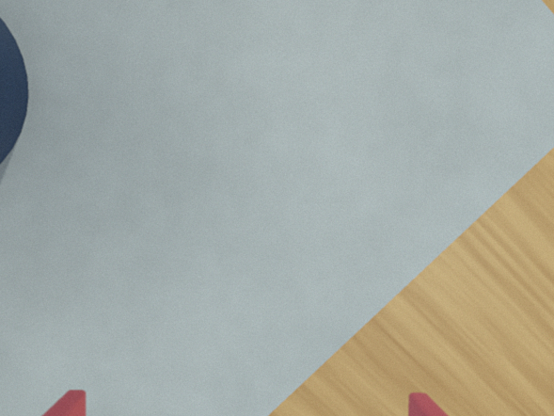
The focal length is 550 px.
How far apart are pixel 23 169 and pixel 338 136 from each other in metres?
0.134

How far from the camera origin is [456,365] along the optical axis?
0.255 metres

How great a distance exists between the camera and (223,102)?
0.760 feet

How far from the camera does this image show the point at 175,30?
0.743 feet

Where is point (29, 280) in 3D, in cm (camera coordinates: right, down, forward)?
(-10.7, 3.1, 23.6)

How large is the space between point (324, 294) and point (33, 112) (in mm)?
147

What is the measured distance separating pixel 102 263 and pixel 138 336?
0.036 meters

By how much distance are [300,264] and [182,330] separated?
60 millimetres

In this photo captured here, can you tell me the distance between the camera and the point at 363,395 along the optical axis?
0.255 m

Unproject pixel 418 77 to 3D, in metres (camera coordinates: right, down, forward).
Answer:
(0.059, -0.055, 0.236)

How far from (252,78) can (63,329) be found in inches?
5.39

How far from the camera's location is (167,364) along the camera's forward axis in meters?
0.246

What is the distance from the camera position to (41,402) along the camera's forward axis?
0.244 metres

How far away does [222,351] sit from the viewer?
0.808 ft

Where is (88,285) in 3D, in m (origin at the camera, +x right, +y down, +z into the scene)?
(-0.082, 0.034, 0.238)

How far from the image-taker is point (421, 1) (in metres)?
0.232

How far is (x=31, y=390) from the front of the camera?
0.243 m

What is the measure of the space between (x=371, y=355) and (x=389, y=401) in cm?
2.4
